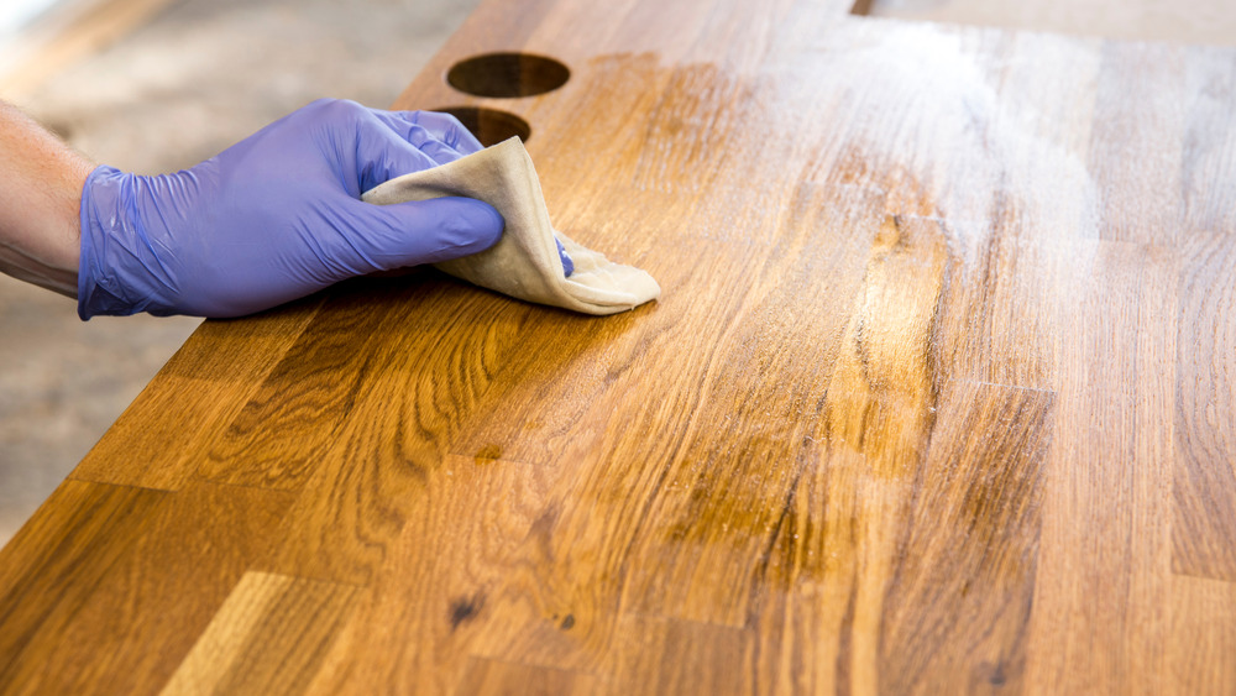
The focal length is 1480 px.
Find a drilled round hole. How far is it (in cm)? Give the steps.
Pixel: (508, 74)
Opposite edges: (446, 76), (570, 73)
Span in pixels = √((570 − 446)² + (76 − 73)²) = 124 px
Real span ≈ 7.6 cm
Distance = focal length × real span / span in pixels = 1480 × 7.6 / 124 = 90.7 cm
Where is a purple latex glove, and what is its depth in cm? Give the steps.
Pixel: (275, 215)
Opposite edges: (82, 260), (478, 148)
Span in pixels = √((478 − 82)² + (260 − 148)²) = 412 px
Real span ≈ 19.3 cm
Distance = focal length × real span / span in pixels = 1480 × 19.3 / 412 = 69.3 cm
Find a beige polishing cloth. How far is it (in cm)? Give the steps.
Pixel: (520, 236)
Opposite edges: (417, 172), (629, 308)
Span in pixels = √((629 − 417)² + (308 − 172)²) = 252 px
Real span ≈ 11.5 cm
Distance = focal length × real span / span in pixels = 1480 × 11.5 / 252 = 67.5 cm
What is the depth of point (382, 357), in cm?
66.6
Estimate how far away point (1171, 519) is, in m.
0.586
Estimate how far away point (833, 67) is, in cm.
87.7
